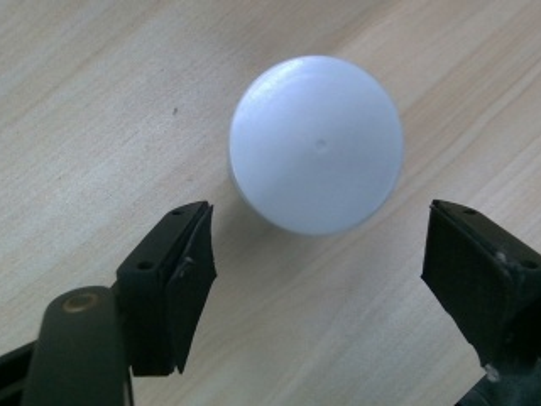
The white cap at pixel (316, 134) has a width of 39 mm.
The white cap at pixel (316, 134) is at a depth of 81 mm.
